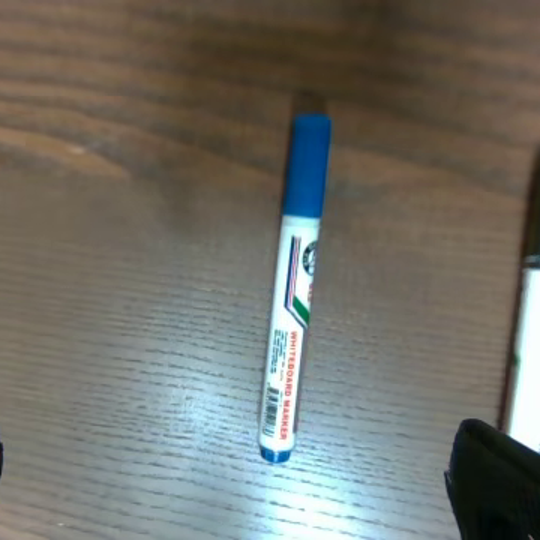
<question>State whether the blue marker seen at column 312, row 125 appears left or right of the gripper.</question>
<answer>right</answer>
<question>I'd like the distance from the camera to the blue marker. (Unit: cm) Leave out the unit.</question>
<answer>18.2</answer>
<question>What's the image-vertical offset of the blue marker from the gripper's line in the wrist camera? (Unit: cm)</question>
<answer>up 4.1</answer>
